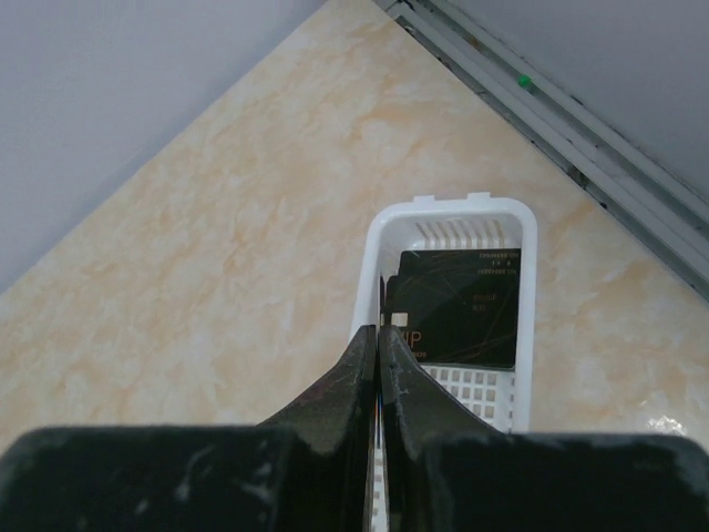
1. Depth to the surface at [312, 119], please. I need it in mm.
Around 429 mm
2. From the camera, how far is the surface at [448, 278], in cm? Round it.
Around 30 cm
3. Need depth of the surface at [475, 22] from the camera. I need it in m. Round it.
Around 0.39 m
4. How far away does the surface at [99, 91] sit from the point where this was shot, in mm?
Around 449 mm
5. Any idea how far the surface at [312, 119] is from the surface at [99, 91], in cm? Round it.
Around 20 cm
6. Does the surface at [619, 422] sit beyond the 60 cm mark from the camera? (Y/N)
N
